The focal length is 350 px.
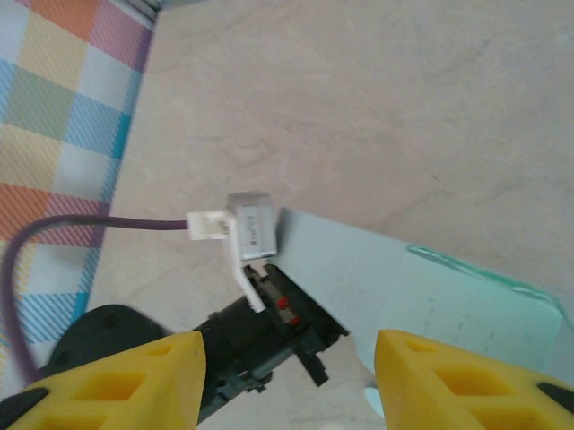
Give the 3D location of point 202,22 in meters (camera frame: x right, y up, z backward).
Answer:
(-0.129, 0.310, -0.559)

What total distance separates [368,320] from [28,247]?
0.625 metres

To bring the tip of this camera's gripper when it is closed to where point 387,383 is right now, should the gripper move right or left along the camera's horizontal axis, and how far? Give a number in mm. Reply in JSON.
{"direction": "right", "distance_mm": 23}

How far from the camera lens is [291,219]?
0.764ft

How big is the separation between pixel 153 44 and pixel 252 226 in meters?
0.547

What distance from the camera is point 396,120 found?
1.199ft

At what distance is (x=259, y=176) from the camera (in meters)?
0.449

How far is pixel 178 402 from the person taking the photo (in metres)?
0.074

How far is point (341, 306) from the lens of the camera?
149 mm

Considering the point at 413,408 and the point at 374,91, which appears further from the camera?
the point at 374,91

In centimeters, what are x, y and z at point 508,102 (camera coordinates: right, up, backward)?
(20.3, 10.2, -31.4)

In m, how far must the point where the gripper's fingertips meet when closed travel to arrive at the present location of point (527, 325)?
0.064

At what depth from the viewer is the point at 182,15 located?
0.590 meters

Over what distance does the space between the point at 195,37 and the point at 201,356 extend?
58.4cm

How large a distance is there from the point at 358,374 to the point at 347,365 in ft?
0.043

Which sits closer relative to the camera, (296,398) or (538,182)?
(538,182)

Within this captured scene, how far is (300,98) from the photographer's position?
0.435 meters

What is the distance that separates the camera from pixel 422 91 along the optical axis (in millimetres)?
356

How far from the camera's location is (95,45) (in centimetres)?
60.6

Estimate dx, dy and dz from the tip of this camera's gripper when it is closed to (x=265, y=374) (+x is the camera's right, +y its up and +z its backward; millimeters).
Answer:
(-14, -74, -148)

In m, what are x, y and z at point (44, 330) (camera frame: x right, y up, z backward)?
(-0.416, -0.199, -0.609)

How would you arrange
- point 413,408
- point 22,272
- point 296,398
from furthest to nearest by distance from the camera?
point 22,272
point 296,398
point 413,408

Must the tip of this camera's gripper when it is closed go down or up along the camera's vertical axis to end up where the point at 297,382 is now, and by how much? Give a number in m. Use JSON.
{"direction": "down", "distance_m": 0.145}

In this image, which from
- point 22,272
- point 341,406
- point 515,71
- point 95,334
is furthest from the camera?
point 22,272

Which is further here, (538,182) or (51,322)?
(51,322)

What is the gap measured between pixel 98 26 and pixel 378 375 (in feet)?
2.372

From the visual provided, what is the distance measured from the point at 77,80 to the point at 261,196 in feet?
1.775
